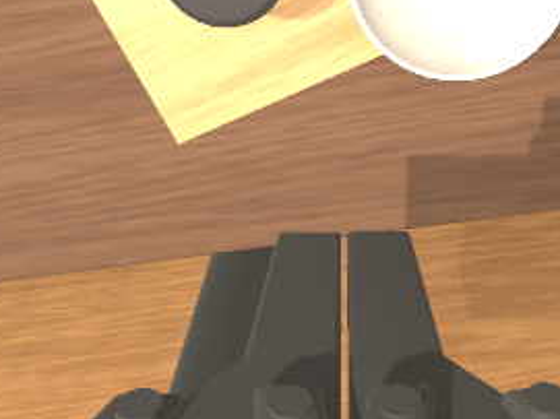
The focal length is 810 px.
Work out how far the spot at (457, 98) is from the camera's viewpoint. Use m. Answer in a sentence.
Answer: The depth of the spot at (457, 98) is 0.474 m.
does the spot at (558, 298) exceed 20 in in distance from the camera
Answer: yes
